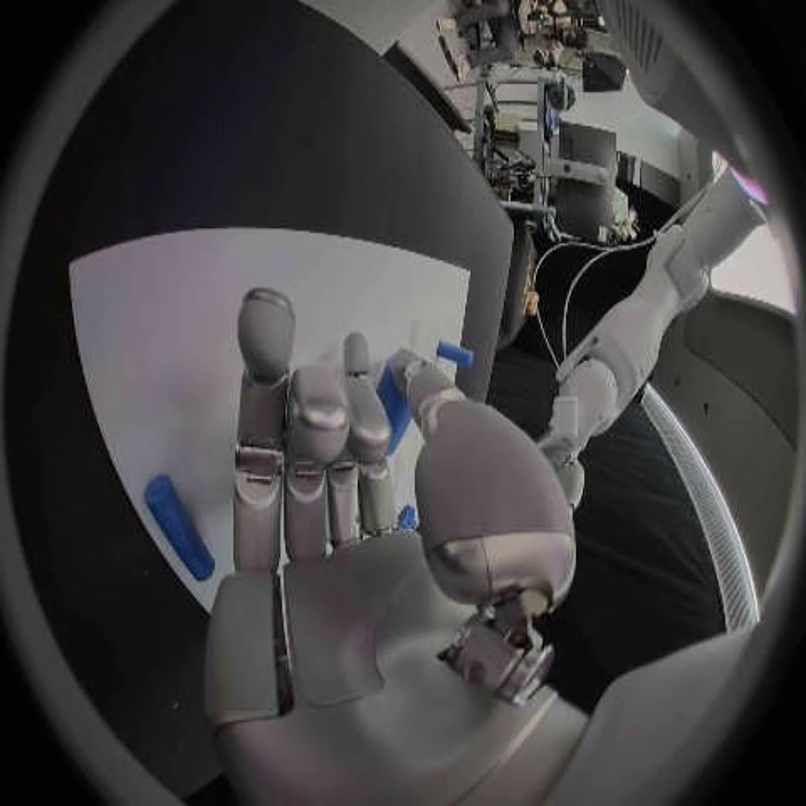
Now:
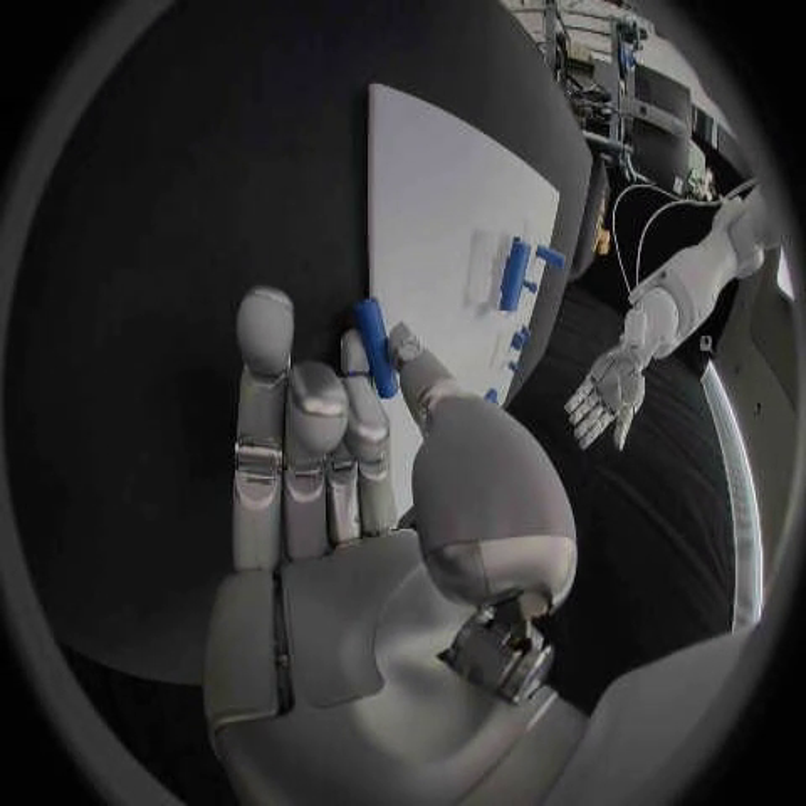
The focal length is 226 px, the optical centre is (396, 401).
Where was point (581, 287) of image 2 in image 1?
[514, 350]
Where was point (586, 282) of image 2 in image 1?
[519, 345]
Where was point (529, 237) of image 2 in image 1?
[425, 339]
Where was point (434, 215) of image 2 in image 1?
[216, 385]
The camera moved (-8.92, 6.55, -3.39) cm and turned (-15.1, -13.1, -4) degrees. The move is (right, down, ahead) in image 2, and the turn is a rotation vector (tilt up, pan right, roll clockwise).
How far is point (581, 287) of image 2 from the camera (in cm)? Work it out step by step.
In image 1: (514, 350)
Lens distortion: too large to triangulate
Depth ≈ 214.9 cm
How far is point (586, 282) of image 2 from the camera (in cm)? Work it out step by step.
In image 1: (519, 345)
Lens distortion: too large to triangulate
Depth ≈ 214.4 cm
